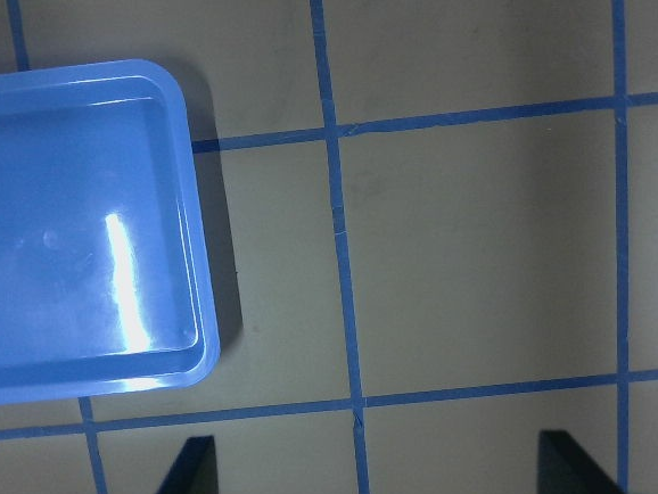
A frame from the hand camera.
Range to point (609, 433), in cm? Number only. 47.9
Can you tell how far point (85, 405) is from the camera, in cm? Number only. 48.2
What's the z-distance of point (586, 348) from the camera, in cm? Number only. 46.6
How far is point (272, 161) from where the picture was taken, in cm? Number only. 44.5
